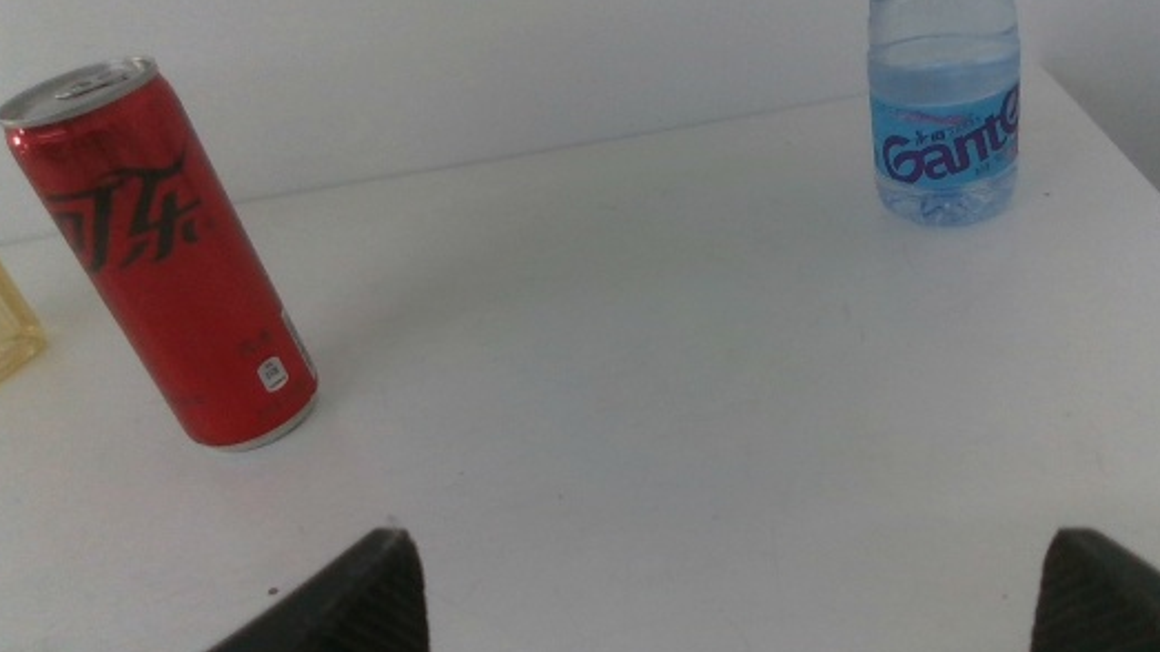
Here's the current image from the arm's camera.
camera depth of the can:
36.7 cm
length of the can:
15.5 cm
